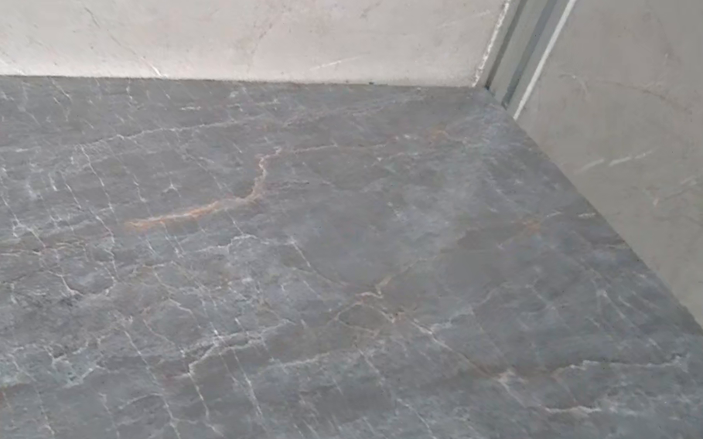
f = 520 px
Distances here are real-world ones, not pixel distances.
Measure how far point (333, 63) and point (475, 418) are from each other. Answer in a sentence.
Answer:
A string stretched from point (333, 63) to point (475, 418) would measure 326 mm.
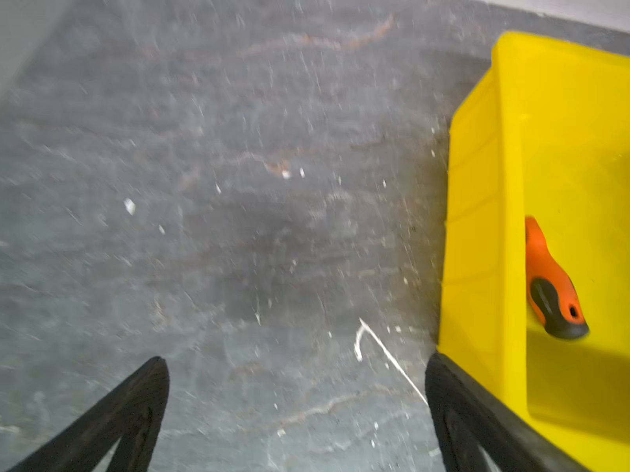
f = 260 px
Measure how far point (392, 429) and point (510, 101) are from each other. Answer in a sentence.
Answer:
A string stretched from point (392, 429) to point (510, 101) would measure 212 mm.
